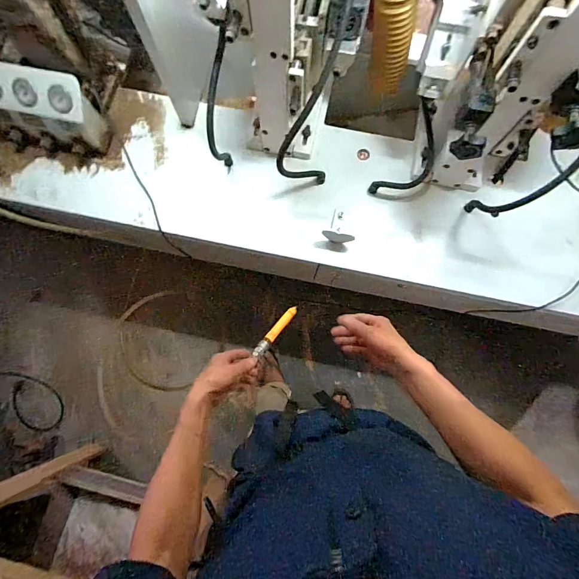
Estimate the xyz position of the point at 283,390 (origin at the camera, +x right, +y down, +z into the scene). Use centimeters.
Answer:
(-2.2, 38.9, 134.1)

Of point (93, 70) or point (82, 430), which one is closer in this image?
point (93, 70)

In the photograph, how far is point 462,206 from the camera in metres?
0.95

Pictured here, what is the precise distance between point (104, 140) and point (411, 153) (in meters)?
0.87

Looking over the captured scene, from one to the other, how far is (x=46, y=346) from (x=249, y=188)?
3.677 ft

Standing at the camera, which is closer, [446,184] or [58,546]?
[446,184]

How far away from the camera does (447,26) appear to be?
71.7 centimetres

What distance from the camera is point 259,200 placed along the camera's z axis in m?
1.03

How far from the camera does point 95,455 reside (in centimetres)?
143.8

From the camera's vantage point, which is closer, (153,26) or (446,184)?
(153,26)

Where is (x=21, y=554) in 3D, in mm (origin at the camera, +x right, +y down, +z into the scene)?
(-855, 847, 1117)

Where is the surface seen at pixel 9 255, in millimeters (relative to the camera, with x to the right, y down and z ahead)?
(-999, -123, 1250)

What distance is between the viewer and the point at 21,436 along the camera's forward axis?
140.7 cm

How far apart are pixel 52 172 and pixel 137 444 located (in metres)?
1.15

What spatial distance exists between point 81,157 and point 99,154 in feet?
0.17

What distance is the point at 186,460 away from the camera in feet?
1.78

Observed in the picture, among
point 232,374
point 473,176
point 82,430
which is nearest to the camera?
point 232,374

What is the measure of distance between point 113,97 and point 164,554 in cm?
113.6

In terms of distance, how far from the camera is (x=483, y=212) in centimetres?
93.8

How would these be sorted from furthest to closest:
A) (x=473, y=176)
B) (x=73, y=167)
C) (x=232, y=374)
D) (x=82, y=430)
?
(x=82, y=430), (x=73, y=167), (x=473, y=176), (x=232, y=374)

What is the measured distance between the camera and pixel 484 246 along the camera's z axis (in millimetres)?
963

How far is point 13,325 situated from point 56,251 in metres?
0.32

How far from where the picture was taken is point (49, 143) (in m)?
0.99
